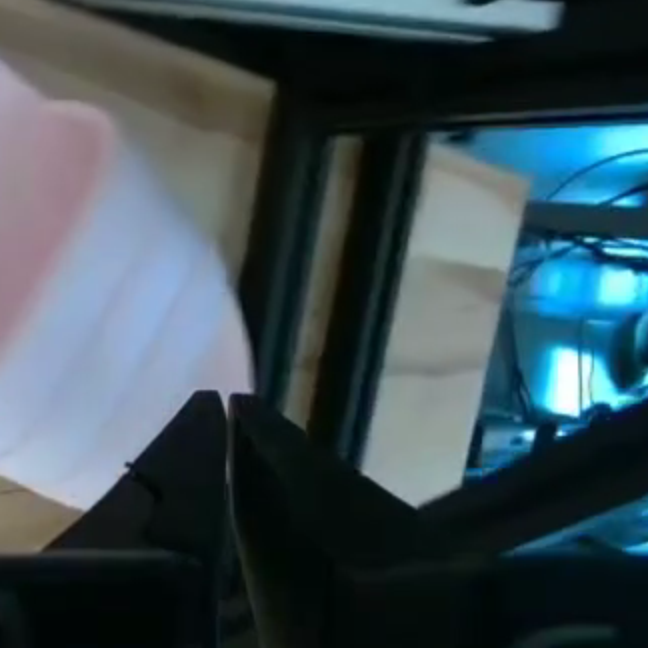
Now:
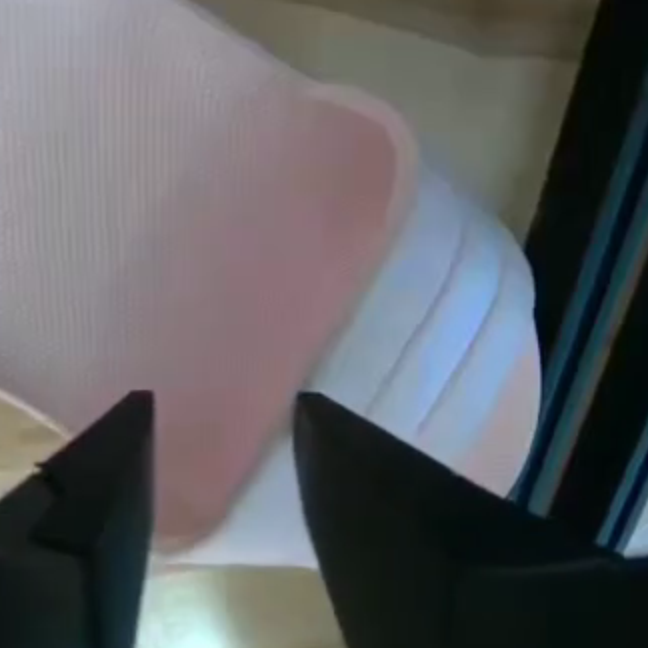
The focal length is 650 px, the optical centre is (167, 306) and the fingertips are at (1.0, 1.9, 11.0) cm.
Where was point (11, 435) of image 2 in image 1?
out of view
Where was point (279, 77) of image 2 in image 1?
[25, 96]
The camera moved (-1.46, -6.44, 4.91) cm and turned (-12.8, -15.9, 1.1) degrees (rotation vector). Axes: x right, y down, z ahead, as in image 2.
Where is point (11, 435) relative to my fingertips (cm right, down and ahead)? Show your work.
Same point in image 1: out of view, so can't triangulate
Estimated depth ~ 21.7 cm
Right of the camera = (x - centre x) * depth / focal length = (11 - 167) * 21.7 / 650 = -5.2 cm
Down from the camera = (y - centre y) * depth / focal length = (435 - 306) * 21.7 / 650 = 4.3 cm
Offset = (right, down, depth) - fingertips = (-5.2, 4.3, 21.7) - (1.0, 1.9, 11.0) = (-6.2, 2.4, 10.7) cm
Between the fingers? no
